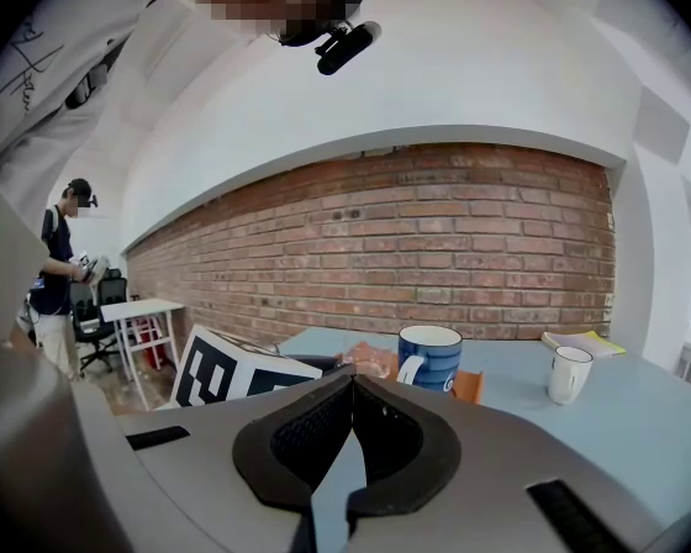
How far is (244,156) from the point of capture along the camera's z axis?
2.199ft

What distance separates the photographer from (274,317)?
82.9 cm

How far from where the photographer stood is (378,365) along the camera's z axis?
277 mm

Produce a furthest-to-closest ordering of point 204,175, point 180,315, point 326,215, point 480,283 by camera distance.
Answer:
point 180,315 > point 204,175 > point 326,215 > point 480,283

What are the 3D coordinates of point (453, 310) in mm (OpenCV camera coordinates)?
(355, 109, 557)

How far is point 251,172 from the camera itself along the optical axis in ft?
2.29

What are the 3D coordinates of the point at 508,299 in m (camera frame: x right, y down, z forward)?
(0.531, 0.068, 0.487)

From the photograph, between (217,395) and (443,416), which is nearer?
(443,416)

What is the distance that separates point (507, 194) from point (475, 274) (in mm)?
296

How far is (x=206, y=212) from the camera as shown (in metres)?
1.02

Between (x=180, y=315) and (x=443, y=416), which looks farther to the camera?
(x=180, y=315)

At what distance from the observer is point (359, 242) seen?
2.185 feet

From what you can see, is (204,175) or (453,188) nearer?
(453,188)

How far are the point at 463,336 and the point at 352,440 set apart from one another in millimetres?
514

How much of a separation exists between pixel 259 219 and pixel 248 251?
0.552 feet

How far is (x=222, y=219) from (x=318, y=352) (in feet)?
3.09

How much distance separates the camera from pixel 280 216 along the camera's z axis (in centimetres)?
79.1

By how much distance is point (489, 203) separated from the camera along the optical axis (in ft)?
1.64

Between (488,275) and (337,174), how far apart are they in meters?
0.65

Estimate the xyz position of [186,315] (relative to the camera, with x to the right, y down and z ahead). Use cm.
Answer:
(-123.5, 28.5, 118.7)

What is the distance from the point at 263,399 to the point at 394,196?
2.192ft

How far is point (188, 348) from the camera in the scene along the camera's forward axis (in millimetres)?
102

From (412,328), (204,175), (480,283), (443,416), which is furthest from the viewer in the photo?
(204,175)
